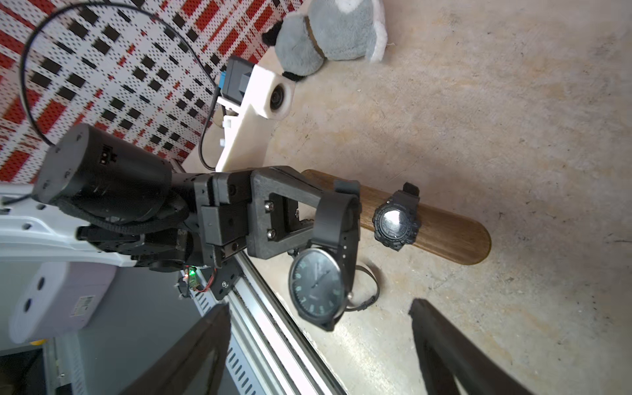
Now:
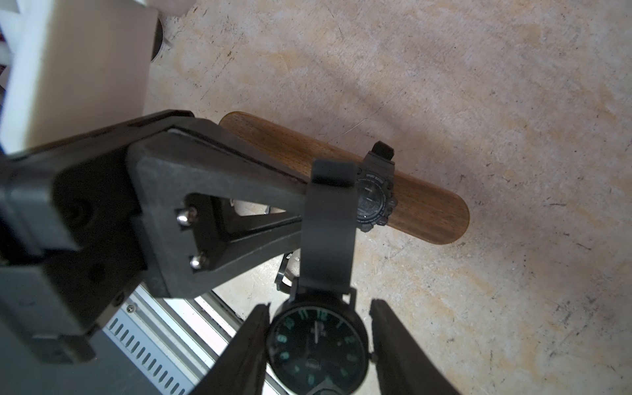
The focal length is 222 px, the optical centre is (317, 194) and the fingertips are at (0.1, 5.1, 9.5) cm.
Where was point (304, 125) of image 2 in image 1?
[356, 178]
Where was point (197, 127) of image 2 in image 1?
[281, 167]
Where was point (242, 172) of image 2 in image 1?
[296, 185]
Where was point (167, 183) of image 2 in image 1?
[263, 186]
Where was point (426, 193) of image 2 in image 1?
[447, 219]
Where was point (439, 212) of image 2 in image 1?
[461, 234]
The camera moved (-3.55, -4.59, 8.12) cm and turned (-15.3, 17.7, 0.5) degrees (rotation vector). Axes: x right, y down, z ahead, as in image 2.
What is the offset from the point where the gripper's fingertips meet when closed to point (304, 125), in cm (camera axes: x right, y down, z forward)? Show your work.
In image 1: (356, 178)
Lens distortion: small
Without the rotation = (356, 178) rotated by (15.3, -17.7, -0.5) degrees = (286, 115)
Disparity in x = 286 - 304 = -18 px
Pixels from centre = 286 - 317 = -31 px
Depth = (focal length · move right - pixels from centre · move ahead) / disparity = (222 · (-3.55) - (-31) · 8.12) / (-18) = (-788.1 - (-251.72)) / (-18) = -536.38 / (-18) = 29.8 cm
Right of the camera ≈ -1.7 cm
Down from the camera ≈ -8.6 cm
Offset = (right, down, depth) - fingertips = (-1.7, -8.6, 29.8) - (0.1, 5.1, 9.5) = (-1.8, -13.7, 20.3) cm
Between the fingers? no
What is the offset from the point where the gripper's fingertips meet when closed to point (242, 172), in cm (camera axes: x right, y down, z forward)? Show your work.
In image 1: (296, 185)
Lens distortion: small
Without the rotation = (296, 185) rotated by (15.3, -17.7, -0.5) degrees = (218, 120)
Disparity in y = 120 - 172 = -52 px
Pixels from centre = 120 - 194 = -74 px
Depth = (focal length · move down - pixels from centre · move ahead) / disparity = (222 · (-4.59) - (-74) · 8.12) / (-52) = (-1018.98 - (-600.88)) / (-52) = -418.1 / (-52) = 8.0 cm
Right of the camera = (x - centre x) · depth / focal length = (242 - 317) · 8.0 / 222 = -2.7 cm
Down from the camera = (y - centre y) · depth / focal length = (172 - 194) · 8.0 / 222 = -0.8 cm
Offset = (right, down, depth) - fingertips = (-2.7, -0.8, 8.0) - (0.1, 5.1, 9.5) = (-2.8, -5.9, -1.5) cm
Between the fingers? no
